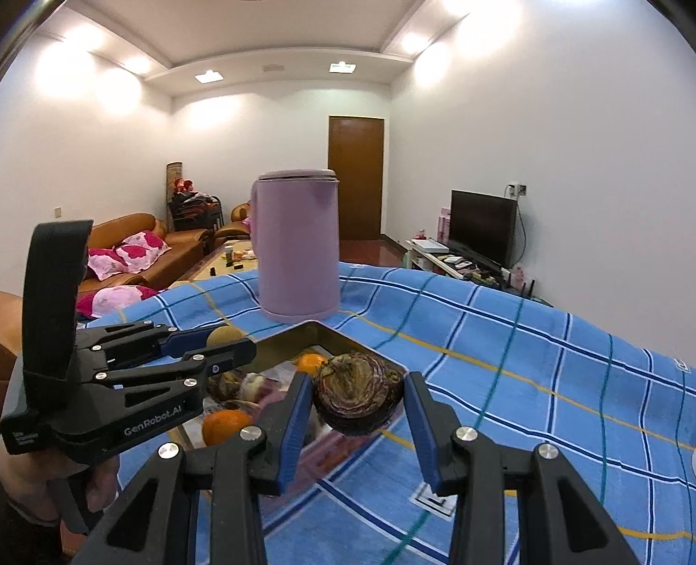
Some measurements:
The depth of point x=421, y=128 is 292 centimeters.
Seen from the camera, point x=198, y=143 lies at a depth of 364 centimeters.
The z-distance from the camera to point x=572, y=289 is 117 centimeters.
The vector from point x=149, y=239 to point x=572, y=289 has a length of 348 centimeters.
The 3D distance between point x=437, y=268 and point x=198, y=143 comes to 403 centimeters.
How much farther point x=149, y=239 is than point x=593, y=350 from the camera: 210 centimeters.
